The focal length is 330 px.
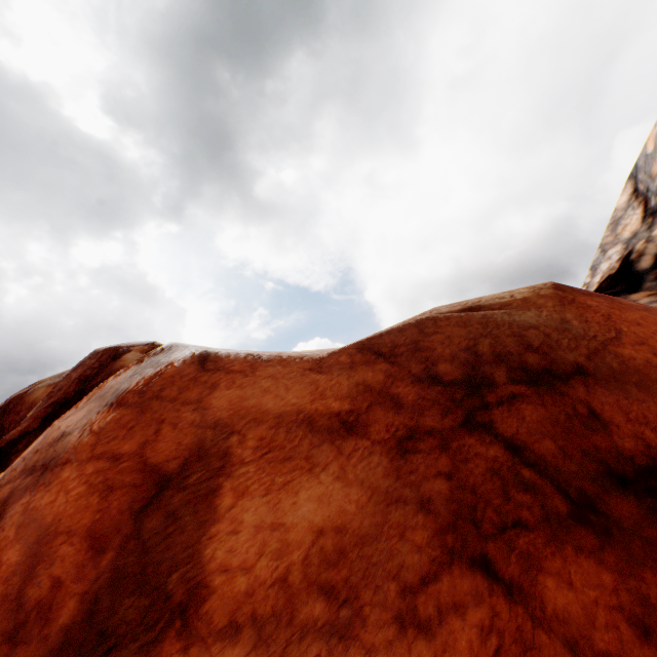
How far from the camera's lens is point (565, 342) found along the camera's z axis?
3.21 m

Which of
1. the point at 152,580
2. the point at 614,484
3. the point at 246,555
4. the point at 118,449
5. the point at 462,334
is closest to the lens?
the point at 152,580

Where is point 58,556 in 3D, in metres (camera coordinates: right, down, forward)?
(-1.70, 1.44, 2.06)

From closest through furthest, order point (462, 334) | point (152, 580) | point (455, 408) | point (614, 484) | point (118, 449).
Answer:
point (152, 580) → point (614, 484) → point (118, 449) → point (455, 408) → point (462, 334)

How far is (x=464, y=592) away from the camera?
6.29 feet

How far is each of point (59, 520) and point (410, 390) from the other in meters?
3.10

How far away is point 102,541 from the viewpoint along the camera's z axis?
208 cm

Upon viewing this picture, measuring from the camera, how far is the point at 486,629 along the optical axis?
1.74 m

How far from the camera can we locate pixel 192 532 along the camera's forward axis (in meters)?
2.13

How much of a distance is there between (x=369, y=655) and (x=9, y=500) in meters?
3.03

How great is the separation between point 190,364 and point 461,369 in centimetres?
298

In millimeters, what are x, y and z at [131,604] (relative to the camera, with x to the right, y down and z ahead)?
(-1076, 1509, 1798)

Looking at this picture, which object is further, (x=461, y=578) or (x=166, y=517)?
(x=166, y=517)

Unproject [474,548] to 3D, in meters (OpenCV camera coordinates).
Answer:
(0.96, 1.45, 2.16)

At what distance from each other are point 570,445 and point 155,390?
3706 millimetres

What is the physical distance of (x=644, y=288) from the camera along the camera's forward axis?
1118cm

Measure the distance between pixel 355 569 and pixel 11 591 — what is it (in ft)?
6.80

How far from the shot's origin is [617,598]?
69.4 inches

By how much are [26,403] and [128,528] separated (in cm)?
1093

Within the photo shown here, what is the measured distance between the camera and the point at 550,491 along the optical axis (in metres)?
2.28

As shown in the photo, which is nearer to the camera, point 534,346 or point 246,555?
point 246,555

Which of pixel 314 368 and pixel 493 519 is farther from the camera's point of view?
pixel 314 368

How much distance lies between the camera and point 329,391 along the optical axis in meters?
3.50
